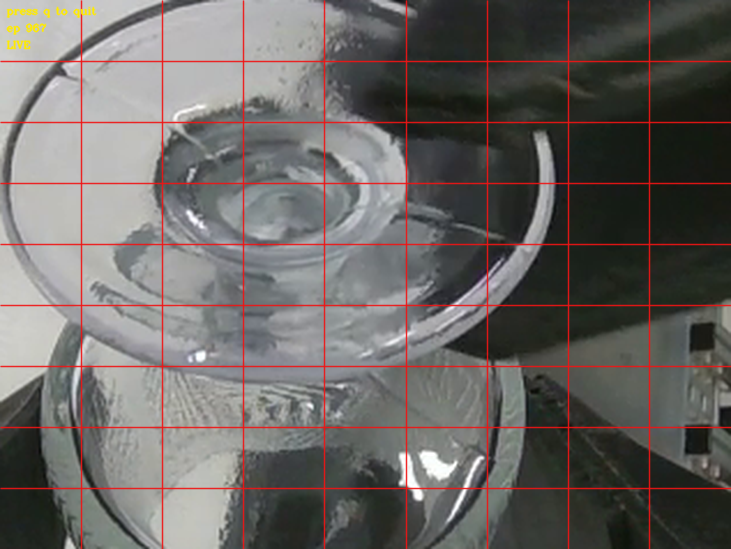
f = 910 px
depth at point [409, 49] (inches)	3.1
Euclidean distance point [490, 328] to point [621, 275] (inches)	0.6
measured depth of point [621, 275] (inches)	3.9
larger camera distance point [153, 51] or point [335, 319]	point [153, 51]
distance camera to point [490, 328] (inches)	3.9
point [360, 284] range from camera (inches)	3.6
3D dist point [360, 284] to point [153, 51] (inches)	1.6
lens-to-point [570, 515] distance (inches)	4.0
